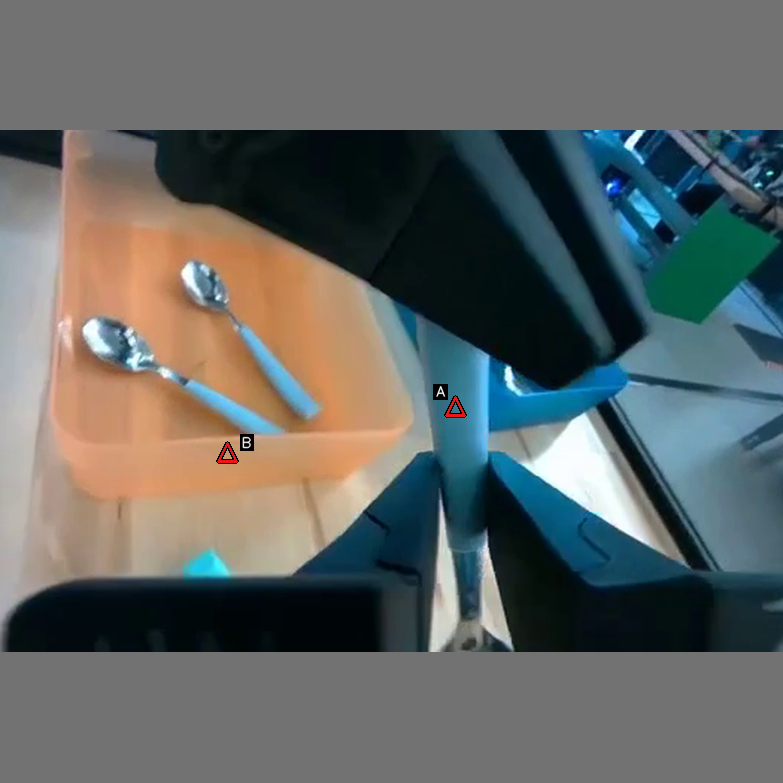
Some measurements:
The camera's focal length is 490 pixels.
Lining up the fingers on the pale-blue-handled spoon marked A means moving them 0.5 centimetres to the left and 2.1 centimetres up.
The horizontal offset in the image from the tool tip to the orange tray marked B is 11.6 centimetres to the left.
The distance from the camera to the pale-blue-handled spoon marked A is 9.5 centimetres.
